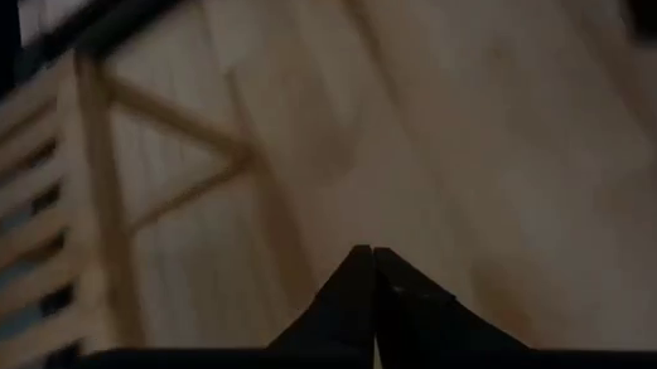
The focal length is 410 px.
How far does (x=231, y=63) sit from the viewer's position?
0.400 metres

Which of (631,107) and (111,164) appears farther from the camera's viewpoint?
(631,107)

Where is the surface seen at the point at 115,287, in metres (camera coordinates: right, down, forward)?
(-0.093, 0.045, 0.179)

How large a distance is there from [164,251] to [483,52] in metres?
0.326

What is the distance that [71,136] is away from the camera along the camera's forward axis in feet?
0.688

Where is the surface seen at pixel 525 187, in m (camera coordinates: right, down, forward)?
(0.132, 0.002, 0.270)

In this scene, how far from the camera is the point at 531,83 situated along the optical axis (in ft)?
0.924

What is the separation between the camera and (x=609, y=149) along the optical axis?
0.253 m

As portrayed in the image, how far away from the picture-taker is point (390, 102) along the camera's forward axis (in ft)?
1.062

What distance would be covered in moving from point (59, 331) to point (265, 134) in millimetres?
223

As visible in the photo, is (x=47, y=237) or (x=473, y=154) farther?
(x=473, y=154)

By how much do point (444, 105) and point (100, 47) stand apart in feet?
1.315

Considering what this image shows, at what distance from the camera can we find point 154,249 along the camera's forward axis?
1.292 ft

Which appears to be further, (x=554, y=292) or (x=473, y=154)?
(x=473, y=154)

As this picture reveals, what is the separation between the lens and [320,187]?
334mm

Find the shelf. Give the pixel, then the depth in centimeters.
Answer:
(90, 207), 19.4 centimeters

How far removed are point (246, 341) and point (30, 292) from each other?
0.568ft

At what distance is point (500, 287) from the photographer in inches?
10.38
